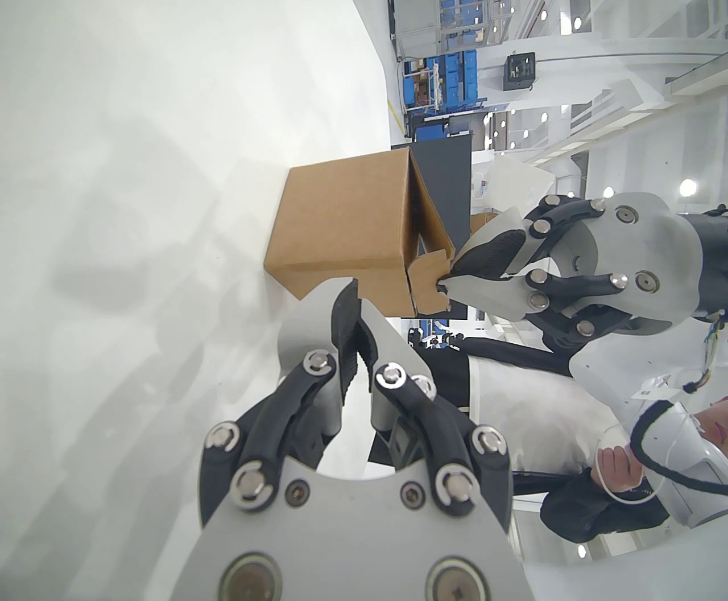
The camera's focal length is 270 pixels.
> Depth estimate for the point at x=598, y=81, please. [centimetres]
The point at x=598, y=81 sits about 485.9 centimetres away.
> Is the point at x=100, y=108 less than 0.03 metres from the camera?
no
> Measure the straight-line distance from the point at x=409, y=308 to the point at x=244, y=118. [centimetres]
I'd say 14.7 centimetres.
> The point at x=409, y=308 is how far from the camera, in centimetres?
Estimated at 18.0 centimetres.
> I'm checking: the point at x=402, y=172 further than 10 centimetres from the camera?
yes
